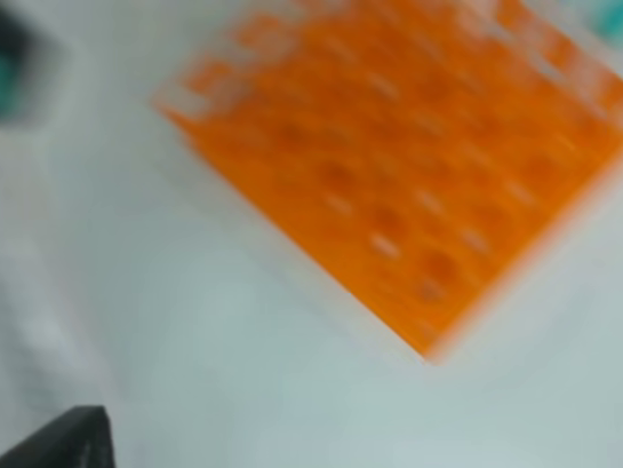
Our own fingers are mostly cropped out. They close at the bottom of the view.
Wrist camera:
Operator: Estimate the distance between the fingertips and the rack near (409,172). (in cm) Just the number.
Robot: 24
